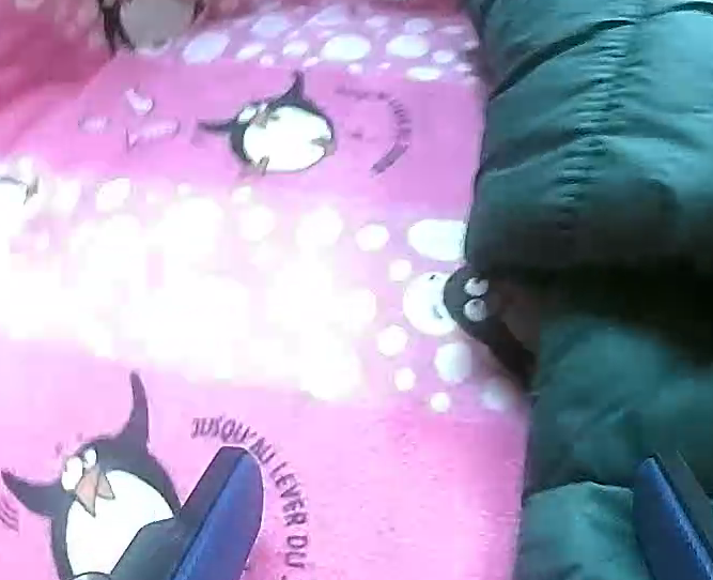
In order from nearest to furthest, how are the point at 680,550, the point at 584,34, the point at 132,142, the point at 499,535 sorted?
the point at 680,550
the point at 499,535
the point at 584,34
the point at 132,142

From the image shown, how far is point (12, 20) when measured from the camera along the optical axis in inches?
9.43

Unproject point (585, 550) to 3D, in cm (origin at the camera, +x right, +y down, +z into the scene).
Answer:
(4.0, 4.7, 10.6)

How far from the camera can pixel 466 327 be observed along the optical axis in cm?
15.9

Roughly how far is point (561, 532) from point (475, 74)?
187 millimetres

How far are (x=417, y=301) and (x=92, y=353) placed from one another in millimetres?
86

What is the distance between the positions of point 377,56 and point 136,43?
0.11 metres

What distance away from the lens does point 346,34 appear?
10.45 inches

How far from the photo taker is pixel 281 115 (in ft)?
0.74

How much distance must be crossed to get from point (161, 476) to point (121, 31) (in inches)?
8.32

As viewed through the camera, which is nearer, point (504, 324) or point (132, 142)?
point (504, 324)

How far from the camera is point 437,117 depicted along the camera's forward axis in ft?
0.73

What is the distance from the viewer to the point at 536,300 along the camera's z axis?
0.15 metres

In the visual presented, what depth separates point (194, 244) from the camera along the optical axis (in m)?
0.19

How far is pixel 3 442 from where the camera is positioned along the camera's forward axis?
0.14 meters

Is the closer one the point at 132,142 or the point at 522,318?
the point at 522,318

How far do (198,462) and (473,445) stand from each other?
6.1 centimetres

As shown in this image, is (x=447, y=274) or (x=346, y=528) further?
(x=447, y=274)

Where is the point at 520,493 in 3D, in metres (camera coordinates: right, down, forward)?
(0.033, 0.042, 0.129)

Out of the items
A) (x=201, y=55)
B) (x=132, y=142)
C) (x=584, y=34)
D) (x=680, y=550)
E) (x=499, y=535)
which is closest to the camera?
(x=680, y=550)

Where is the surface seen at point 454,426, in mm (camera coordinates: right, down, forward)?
(21, 30, 141)

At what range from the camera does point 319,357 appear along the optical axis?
0.16 m

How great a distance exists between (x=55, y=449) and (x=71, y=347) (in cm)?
3.0
